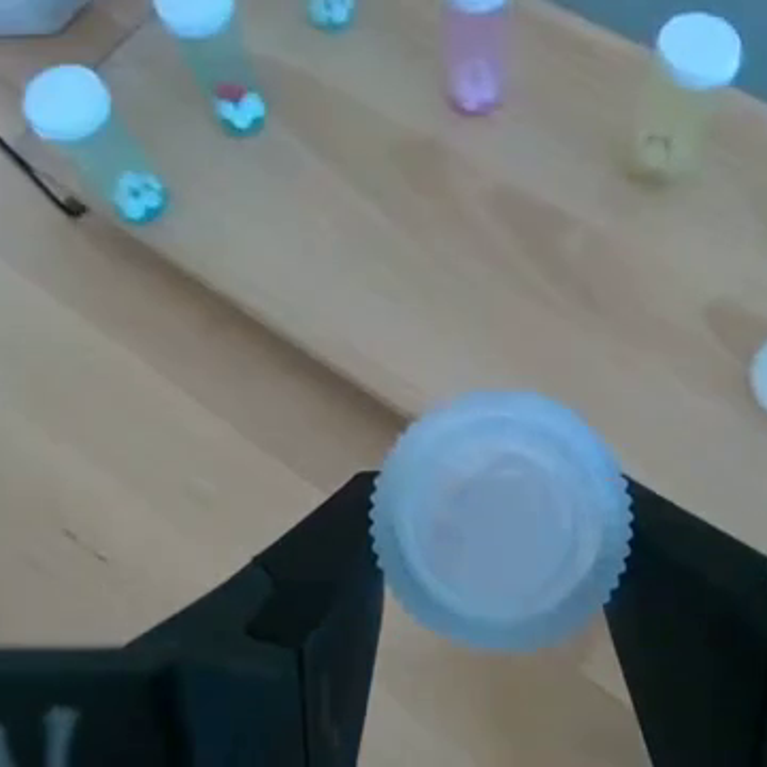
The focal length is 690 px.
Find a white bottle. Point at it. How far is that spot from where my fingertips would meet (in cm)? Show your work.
Where the fingertips would meet: pixel (499, 492), depth ≈ 10.9 cm
White bottle: pixel (499, 523), depth ≈ 8.1 cm
Forward = object depth - fingertip depth = 8.1 - 10.9 = -2.8 cm
Right of the fingertips ≈ -0.3 cm
Down from the fingertips ≈ -0.1 cm
Straight-line distance = sqrt(forward^2 + right^2 + down^2) = sqrt((-2.8)^2 + (-0.3)^2 + (-0.1)^2) = 2.8 cm
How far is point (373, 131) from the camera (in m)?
0.29
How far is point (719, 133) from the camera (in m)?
0.28
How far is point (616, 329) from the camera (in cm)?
25.4
